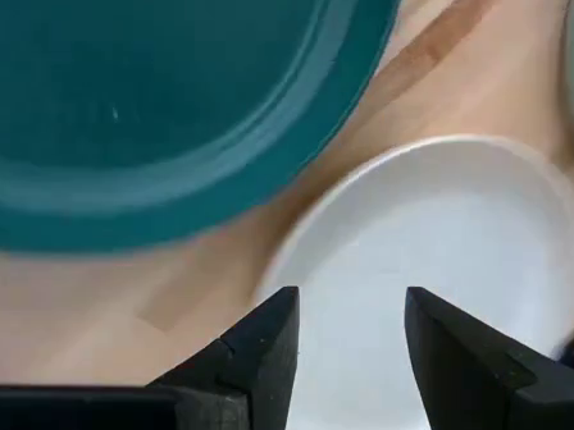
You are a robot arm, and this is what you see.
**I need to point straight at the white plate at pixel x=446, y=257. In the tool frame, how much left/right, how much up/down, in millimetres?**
right by 58 mm / down by 34 mm

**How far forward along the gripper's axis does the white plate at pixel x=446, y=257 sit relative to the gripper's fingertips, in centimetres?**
11.2 cm

